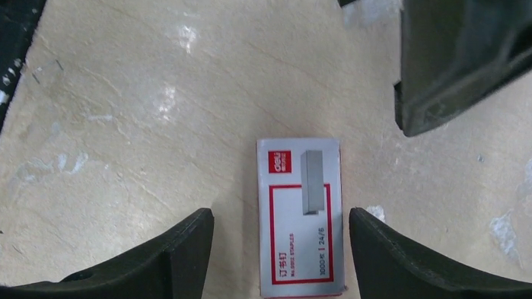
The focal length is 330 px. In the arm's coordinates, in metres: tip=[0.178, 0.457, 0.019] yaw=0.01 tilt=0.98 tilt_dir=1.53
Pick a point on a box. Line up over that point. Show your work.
Box: pixel (298, 161)
Where the gripper would land: (280, 214)
Offset right in the picture ≈ 0.008 m
Offset up in the picture ≈ 0.023 m
Picture right, in the arm's axes = (cos(yaw), sin(yaw)) = (cos(0.01), sin(0.01)) = (1.000, 0.010)
Picture up, in the arm's axes = (-sin(yaw), cos(yaw)) = (-0.010, 1.000)
Move = offset right × picture right + offset up × picture up = 0.008 × (1.000, 0.010) + 0.023 × (-0.010, 1.000) = (0.008, 0.023) m
Goal = tip + move = (0.178, 0.457) + (0.008, 0.023) = (0.186, 0.480) m
Length of the move = √(0.008² + 0.023²) = 0.024 m
Lined up to begin with (within 0.02 m)? 0.024 ≥ 0.02, so no
